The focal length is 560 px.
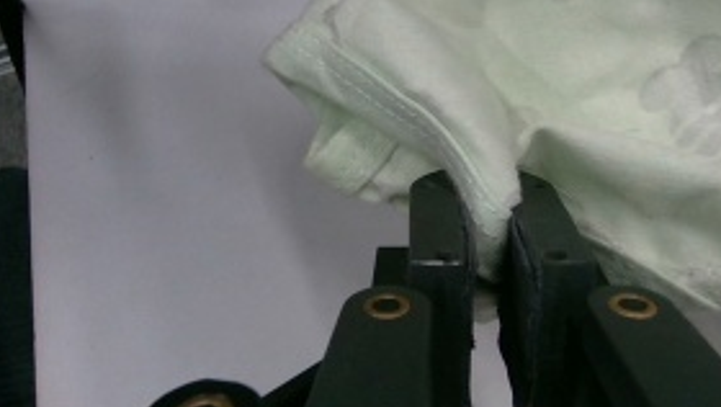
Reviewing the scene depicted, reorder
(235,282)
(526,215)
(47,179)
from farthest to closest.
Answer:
(47,179), (235,282), (526,215)

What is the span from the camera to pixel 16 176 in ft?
1.080

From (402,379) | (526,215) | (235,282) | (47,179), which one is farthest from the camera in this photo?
(47,179)

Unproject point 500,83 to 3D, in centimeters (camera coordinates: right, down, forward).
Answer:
(2.5, -2.1, 9.6)

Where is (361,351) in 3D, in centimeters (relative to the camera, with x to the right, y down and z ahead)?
(0.0, 1.6, 6.2)

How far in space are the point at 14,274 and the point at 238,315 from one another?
16.0cm

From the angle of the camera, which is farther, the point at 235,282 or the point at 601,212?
the point at 235,282

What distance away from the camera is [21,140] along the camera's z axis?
1134 mm

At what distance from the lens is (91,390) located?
160 mm

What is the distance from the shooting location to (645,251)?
89 mm

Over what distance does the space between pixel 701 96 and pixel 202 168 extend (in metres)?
0.153

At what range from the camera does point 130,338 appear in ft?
0.545

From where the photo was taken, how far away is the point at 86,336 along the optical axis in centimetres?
16.9

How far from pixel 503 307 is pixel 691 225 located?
0.034 metres

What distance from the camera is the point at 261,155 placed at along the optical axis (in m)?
0.193

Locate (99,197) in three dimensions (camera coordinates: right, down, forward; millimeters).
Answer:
(-85, -2, 194)

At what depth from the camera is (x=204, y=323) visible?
165mm

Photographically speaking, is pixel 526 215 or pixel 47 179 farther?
pixel 47 179

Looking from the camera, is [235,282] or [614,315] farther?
[235,282]

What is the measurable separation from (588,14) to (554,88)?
0.048 feet

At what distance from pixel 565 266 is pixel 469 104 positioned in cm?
3.2

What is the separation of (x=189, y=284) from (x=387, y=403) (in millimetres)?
129

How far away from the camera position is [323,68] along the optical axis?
9.9cm
